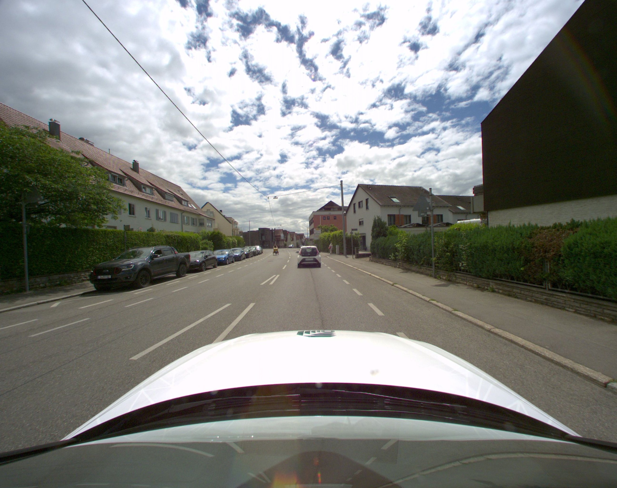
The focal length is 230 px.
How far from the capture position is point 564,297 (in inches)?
181

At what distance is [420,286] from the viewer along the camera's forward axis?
7629 millimetres

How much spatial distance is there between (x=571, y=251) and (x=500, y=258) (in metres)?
1.76

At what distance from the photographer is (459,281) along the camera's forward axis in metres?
7.83

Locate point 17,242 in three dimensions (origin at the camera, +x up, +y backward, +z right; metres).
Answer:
(-0.01, -8.84, -11.32)

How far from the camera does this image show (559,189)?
8.52 metres

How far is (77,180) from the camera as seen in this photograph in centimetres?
1023

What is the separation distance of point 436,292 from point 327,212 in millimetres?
58691

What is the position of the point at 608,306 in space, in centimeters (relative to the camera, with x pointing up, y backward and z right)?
(-106, -392, 502)

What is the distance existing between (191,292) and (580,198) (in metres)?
14.0

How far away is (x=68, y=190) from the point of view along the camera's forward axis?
9472mm

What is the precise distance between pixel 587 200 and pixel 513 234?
4967 mm

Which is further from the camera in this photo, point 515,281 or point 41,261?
point 41,261

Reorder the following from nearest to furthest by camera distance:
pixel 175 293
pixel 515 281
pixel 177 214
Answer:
1. pixel 515 281
2. pixel 175 293
3. pixel 177 214

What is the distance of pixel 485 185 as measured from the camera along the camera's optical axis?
10999 mm

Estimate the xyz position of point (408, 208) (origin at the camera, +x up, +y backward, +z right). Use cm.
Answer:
(487, -3297, 1369)

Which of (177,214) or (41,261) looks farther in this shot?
(177,214)

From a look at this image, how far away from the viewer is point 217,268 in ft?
60.1

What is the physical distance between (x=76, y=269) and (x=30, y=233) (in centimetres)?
239

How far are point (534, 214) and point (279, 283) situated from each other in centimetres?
1071

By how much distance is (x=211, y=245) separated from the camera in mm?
29343

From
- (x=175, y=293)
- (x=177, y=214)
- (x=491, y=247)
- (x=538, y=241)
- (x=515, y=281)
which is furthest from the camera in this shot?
(x=177, y=214)

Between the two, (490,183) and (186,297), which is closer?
(186,297)
